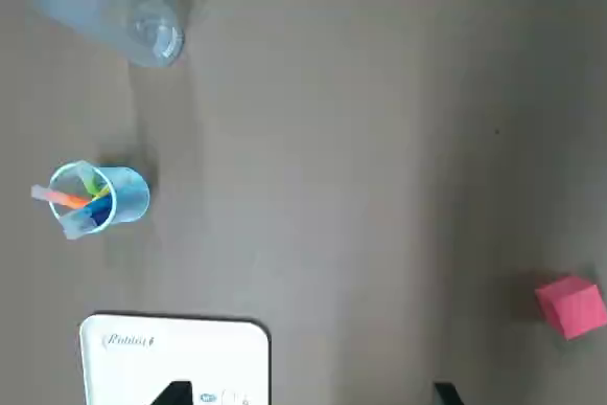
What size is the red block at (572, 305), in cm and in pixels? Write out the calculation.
Actual span ~ 8.0 cm
Edges: (545, 317), (600, 293)
Apparent span = sqrt((600 - 545)**2 + (317 - 293)**2) = 60 px
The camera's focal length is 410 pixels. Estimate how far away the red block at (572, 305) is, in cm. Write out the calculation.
Distance from the camera = focal length * actual span / apparent span = 410 * 8.0 / 60 = 54.7 cm
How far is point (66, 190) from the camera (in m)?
0.531
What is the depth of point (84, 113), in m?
0.587
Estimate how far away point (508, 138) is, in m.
0.568
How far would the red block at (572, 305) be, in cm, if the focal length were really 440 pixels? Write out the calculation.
Distance from the camera = focal length * actual span / apparent span = 440 * 8.0 / 60 = 58.7 cm
